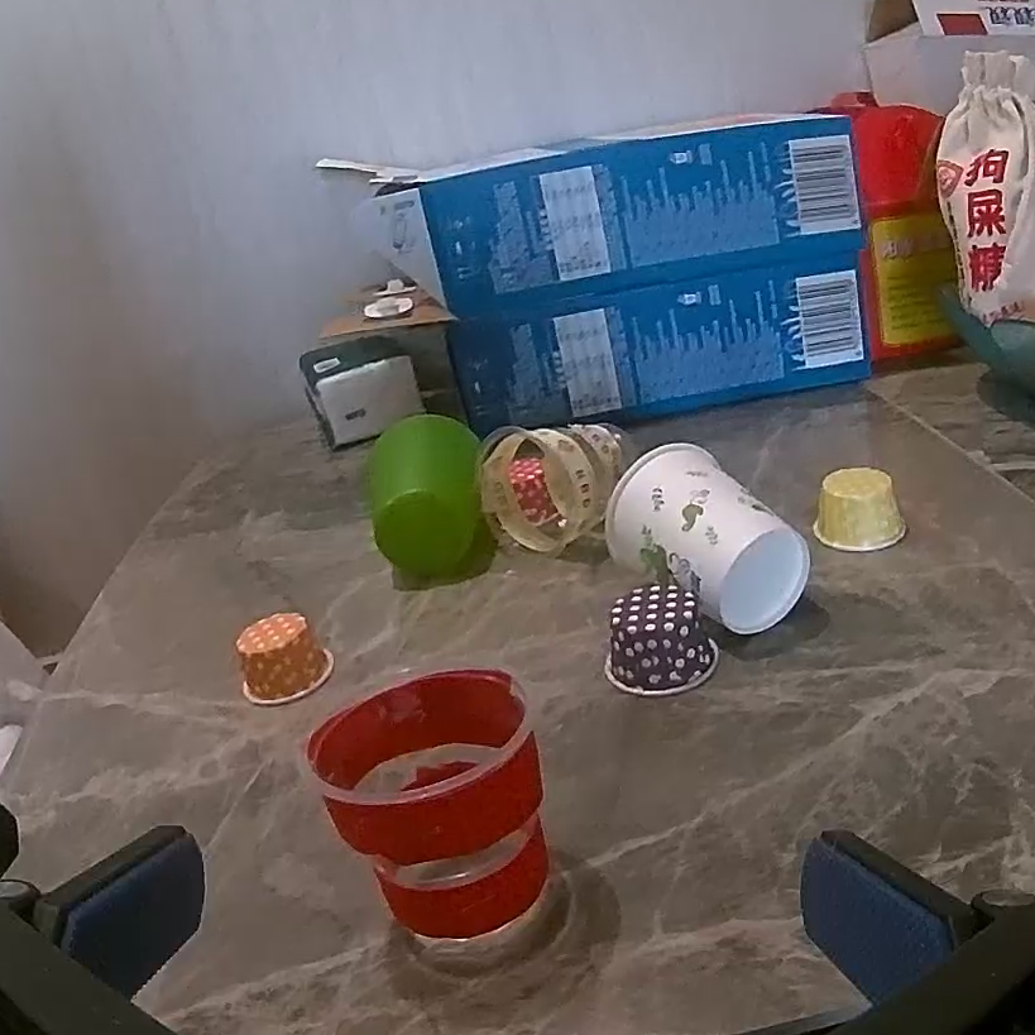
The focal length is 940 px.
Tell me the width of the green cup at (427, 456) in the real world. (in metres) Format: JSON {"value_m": 0.062}
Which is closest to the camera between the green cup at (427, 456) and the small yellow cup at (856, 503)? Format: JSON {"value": "small yellow cup"}
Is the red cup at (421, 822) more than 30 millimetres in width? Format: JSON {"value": true}
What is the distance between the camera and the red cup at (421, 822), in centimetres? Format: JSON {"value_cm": 26.0}
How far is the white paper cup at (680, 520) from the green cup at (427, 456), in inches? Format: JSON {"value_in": 7.1}
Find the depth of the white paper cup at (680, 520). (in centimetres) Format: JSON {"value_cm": 41.0}
